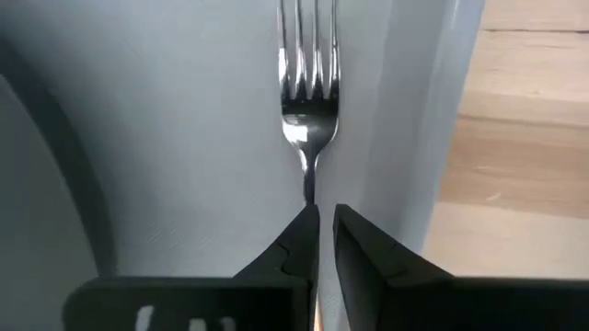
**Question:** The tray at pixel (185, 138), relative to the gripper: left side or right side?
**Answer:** Left

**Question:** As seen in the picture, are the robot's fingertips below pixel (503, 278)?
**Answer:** No

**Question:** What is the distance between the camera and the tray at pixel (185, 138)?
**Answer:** 112 mm

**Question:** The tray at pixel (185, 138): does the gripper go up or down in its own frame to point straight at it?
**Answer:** Up

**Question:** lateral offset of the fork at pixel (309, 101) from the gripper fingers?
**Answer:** Left 6 mm

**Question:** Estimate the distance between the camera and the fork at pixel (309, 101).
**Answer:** 103 mm

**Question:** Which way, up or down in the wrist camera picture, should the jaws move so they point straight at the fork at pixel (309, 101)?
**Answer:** Up

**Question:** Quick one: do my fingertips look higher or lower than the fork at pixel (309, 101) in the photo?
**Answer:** Lower

